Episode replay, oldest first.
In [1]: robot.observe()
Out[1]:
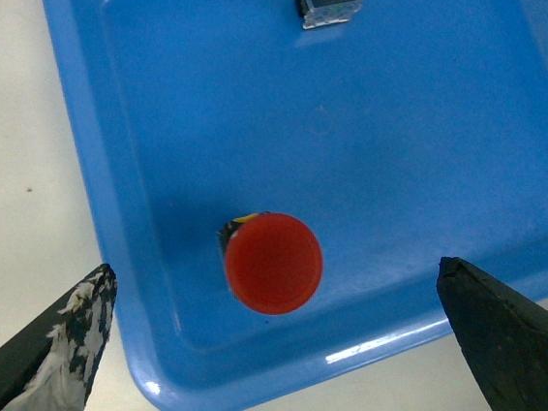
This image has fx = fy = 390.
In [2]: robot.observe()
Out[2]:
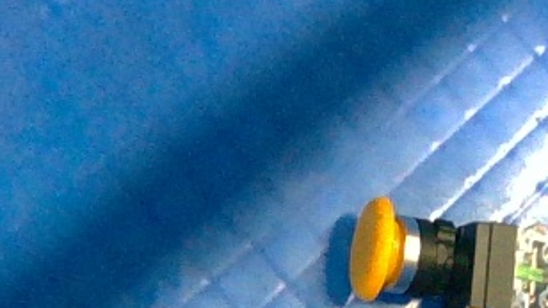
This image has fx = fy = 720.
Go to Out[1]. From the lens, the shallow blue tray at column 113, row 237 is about 18.7 centimetres away.
